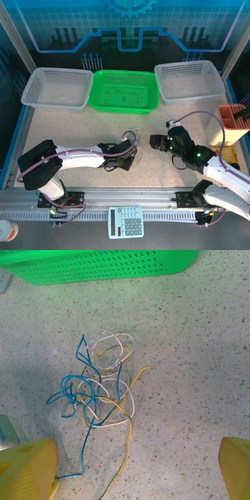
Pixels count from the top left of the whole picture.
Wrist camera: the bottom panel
Q1. How far forward, along the gripper's axis, is the green basket near (x=100, y=268) from the tips of the jaws?
[A] 27 inches
[B] 10 inches
[C] 19 inches
[D] 14 inches
A1. [B] 10 inches

Q2. Gripper pointing at the green basket near (x=100, y=268) with under 2 inches of offset from its axis?
[A] Yes
[B] No
A2. [B] No

